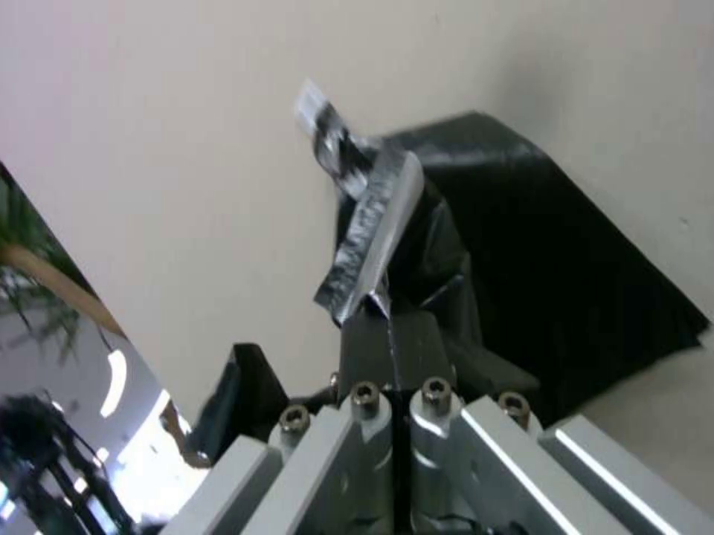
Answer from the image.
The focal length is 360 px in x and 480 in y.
For this photo, is the point at [232, 181] or the point at [195, 320] closer to the camera?
=> The point at [232, 181]
For this photo, is the point at [88, 252] or the point at [653, 304] closer to the camera?
=> The point at [653, 304]
For this photo, is the point at [160, 157] or the point at [520, 225] closer to the camera?
=> The point at [520, 225]
need distance the point at [88, 252] to the point at [520, 225]
=> 87.3 cm
How far would I have to move to get from the point at [160, 157] to the point at [582, 273] in a straight line?
=> 64.7 cm
